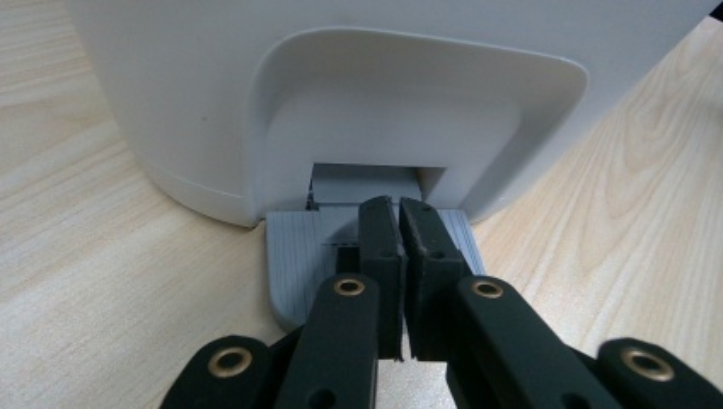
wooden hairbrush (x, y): wooden hairbrush not found
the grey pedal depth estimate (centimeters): 9
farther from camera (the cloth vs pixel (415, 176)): no cloth visible
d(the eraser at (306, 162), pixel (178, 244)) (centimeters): no eraser in this image
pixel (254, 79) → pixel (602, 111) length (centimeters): 8
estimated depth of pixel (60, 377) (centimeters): 9
